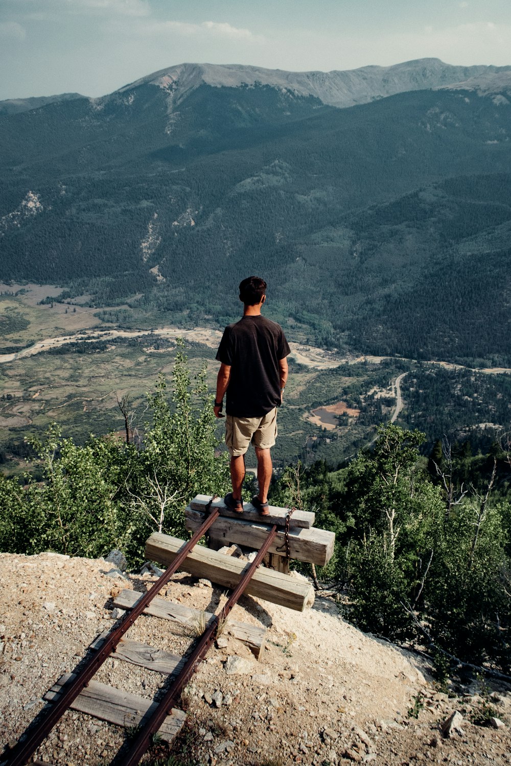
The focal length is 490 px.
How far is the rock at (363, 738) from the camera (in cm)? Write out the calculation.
Opposite edges: (355, 725), (374, 752)
Physical size ~ 38.5 cm
Size in the image = sqrt((374 - 355)**2 + (752 - 725)**2) = 33 px
Distance from the camera = focal length * physical size / size in the image = 490 * 38.5 / 33 = 571.7 cm
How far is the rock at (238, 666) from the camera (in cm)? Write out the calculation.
Opposite edges: (223, 665), (253, 664)
Physical size ~ 37.5 cm
Size in the image = sqrt((253 - 223)**2 + (665 - 664)**2) = 30 px
Distance from the camera = focal length * physical size / size in the image = 490 * 37.5 / 30 = 612.5 cm
